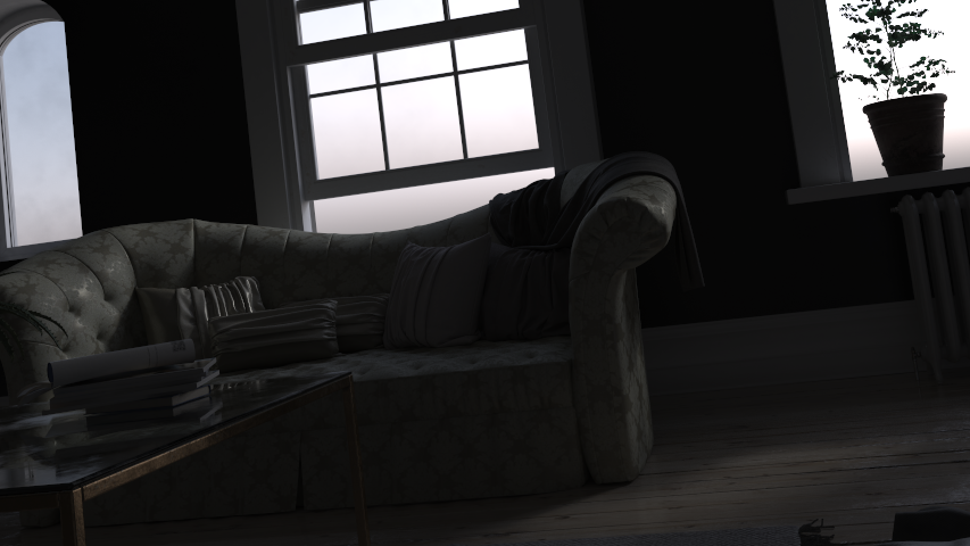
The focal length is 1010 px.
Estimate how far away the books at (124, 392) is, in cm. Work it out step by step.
Opposite edges: (49, 399), (218, 376)
Physical size ≈ 40.3 cm
Size in the image = √((218 − 49)² + (399 − 376)²) = 171 px
Distance = focal length × physical size / size in the image = 1010 × 40.3 / 171 = 238.0 cm
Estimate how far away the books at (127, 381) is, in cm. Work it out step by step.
Opposite edges: (55, 393), (215, 363)
Physical size ≈ 38.6 cm
Size in the image = √((215 − 55)² + (393 − 363)²) = 163 px
Distance = focal length × physical size / size in the image = 1010 × 38.6 / 163 = 239.2 cm
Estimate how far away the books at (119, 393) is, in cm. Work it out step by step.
Opposite edges: (50, 399), (205, 385)
Physical size ≈ 36.9 cm
Size in the image = √((205 − 50)² + (399 − 385)²) = 156 px
Distance = focal length × physical size / size in the image = 1010 × 36.9 / 156 = 238.9 cm
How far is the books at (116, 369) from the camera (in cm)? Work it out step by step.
Opposite edges: (15, 397), (196, 351)
Physical size ≈ 44.2 cm
Size in the image = √((196 − 15)² + (397 − 351)²) = 187 px
Distance = focal length × physical size / size in the image = 1010 × 44.2 / 187 = 238.7 cm
